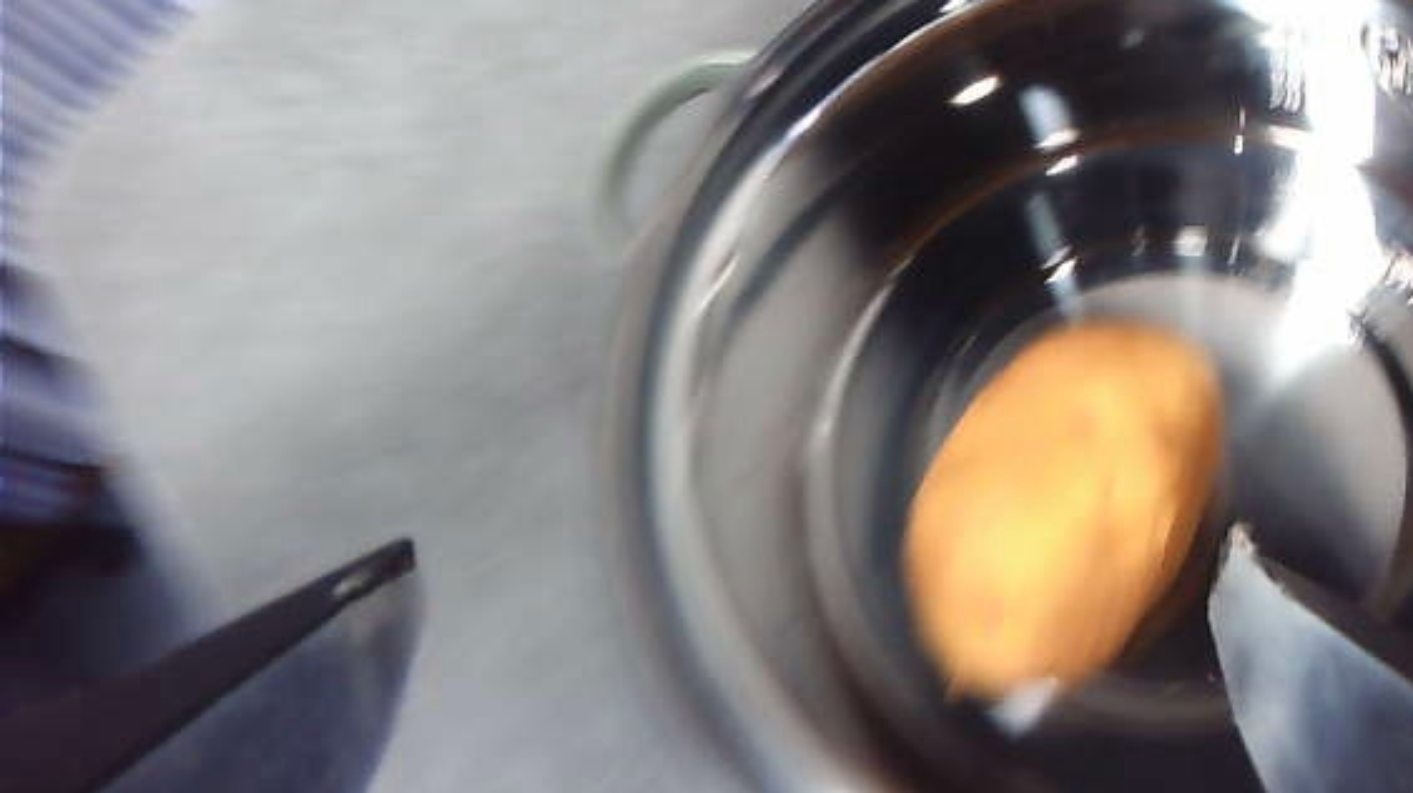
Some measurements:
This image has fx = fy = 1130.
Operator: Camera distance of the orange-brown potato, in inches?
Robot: approximately 10 inches
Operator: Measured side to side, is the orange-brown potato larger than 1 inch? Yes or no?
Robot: yes
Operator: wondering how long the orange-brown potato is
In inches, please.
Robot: approximately 4 inches
